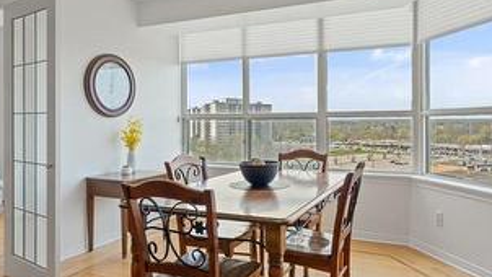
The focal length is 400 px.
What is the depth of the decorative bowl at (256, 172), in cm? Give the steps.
Endpoints: (239, 169), (278, 169)
Physical span ≈ 23.4 cm
Span in the image = 278 − 239 = 39 px
Distance from the camera = focal length × physical span / span in the image = 400 × 23.4 / 39 = 240.0 cm
